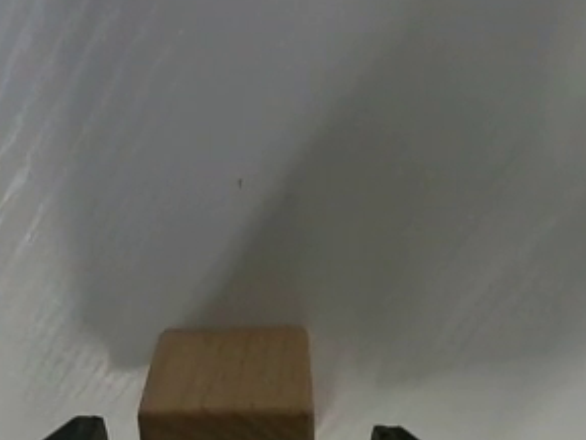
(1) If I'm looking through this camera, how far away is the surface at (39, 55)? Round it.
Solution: Roughly 0.14 metres from the viewpoint.
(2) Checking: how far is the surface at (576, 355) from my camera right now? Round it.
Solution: The depth is 0.16 metres.
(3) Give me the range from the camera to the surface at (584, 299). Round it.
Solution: 0.16 metres, roughly.
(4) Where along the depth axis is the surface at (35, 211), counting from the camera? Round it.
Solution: Approximately 0.15 metres.
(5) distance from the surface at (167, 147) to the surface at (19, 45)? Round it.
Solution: Best guess: 0.03 metres.
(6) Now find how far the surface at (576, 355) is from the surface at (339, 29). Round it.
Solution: roughly 0.08 metres
